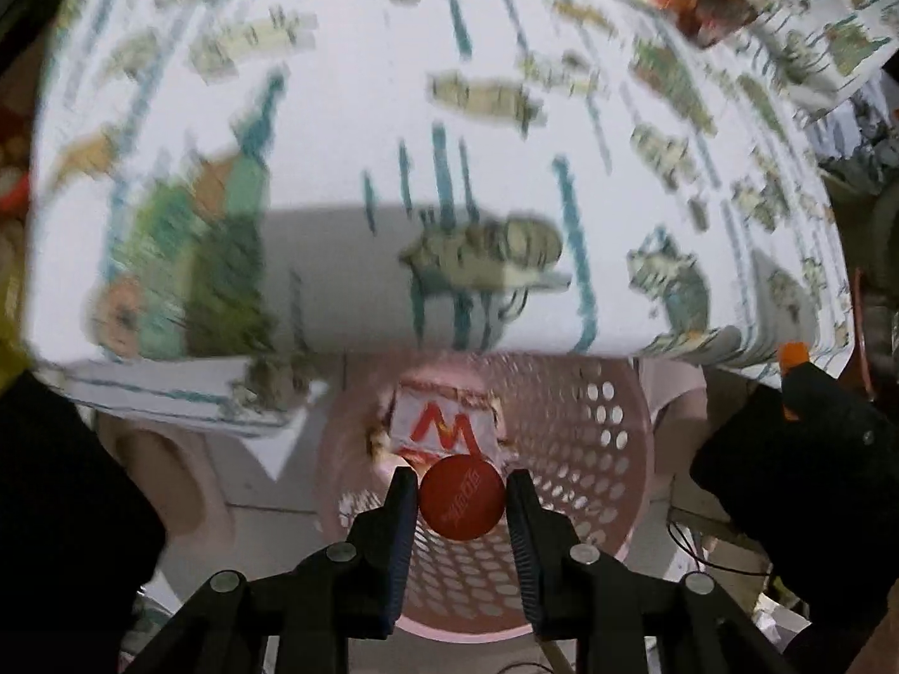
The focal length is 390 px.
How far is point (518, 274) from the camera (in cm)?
11.9
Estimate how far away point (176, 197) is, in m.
0.089
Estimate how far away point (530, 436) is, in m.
0.436
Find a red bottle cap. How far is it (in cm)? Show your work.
Position in the image: (461, 497)
Endpoints: (459, 454), (464, 542)
Size in the image = √((464 − 459)² + (542 − 454)²) = 88 px
Actual size ≈ 2.8 cm
Depth = focal length × actual size / size in the image = 390 × 2.8 / 88 = 12.4 cm
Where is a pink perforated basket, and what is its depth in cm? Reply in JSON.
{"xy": [580, 439], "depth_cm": 35.0}
